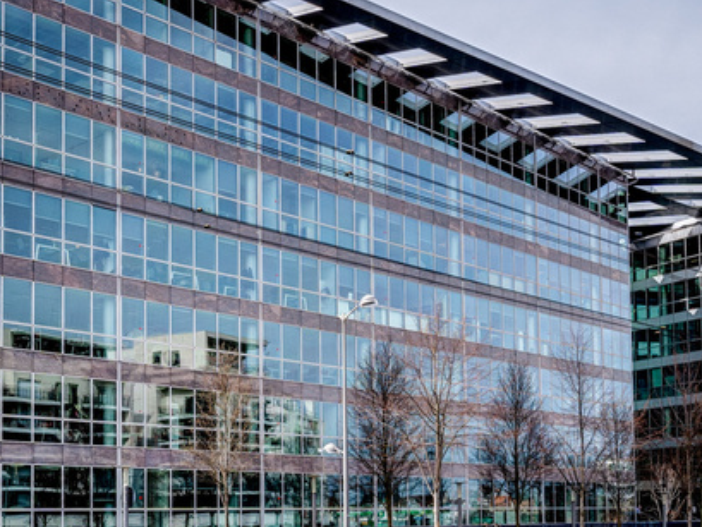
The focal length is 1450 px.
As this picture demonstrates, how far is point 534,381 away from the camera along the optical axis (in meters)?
71.2

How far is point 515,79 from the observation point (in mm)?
64940

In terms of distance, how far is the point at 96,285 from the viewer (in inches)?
1942

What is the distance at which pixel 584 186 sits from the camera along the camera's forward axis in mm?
79395

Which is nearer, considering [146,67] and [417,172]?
[146,67]

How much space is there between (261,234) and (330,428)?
8.61m

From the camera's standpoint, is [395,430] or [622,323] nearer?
[395,430]

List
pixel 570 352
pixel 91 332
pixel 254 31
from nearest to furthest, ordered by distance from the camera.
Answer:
pixel 91 332 → pixel 254 31 → pixel 570 352

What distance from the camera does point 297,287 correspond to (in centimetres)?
5821

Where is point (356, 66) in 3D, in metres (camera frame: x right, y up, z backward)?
(0.22, 8.62, -62.87)

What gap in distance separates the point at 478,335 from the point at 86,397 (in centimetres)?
2432

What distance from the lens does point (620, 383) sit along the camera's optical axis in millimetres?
79339

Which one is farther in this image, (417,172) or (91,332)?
(417,172)

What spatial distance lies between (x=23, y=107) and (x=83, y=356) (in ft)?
28.3

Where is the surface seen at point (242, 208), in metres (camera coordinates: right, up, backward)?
(-4.21, 2.14, -55.97)

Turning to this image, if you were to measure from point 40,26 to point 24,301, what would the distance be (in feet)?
30.8

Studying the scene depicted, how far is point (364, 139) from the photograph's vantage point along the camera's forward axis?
6332 cm

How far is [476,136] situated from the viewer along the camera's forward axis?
231 ft

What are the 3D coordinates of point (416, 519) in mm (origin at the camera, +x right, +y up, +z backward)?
(2725, -10816, -62369)

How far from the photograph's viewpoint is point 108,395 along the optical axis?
49485 mm

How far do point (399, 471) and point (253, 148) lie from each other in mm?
14203

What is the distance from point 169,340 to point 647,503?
1495 inches

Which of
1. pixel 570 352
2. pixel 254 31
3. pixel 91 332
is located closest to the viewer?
pixel 91 332
